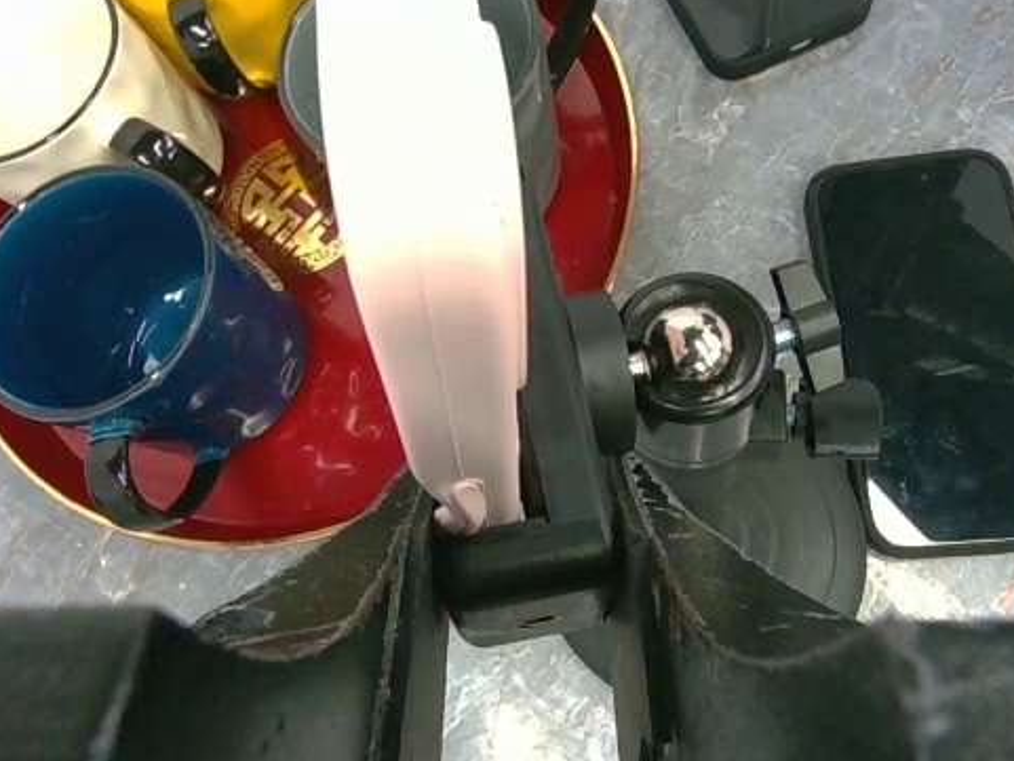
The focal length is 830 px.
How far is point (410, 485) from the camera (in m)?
0.122
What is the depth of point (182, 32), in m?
0.302
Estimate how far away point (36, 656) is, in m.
0.033
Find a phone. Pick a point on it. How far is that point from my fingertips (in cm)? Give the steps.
Where the fingertips would meet: pixel (536, 465), depth: about 14.9 cm
Phone: pixel (924, 264), depth: about 30.6 cm
Forward = object depth - fingertip depth = 30.6 - 14.9 = 15.7 cm
Right of the fingertips: about 14.3 cm
Down from the fingertips: about -5.5 cm
Straight-line distance = sqrt(forward^2 + right^2 + down^2) = sqrt(15.7^2 + 14.3^2 + (-5.5)^2) = 21.9 cm
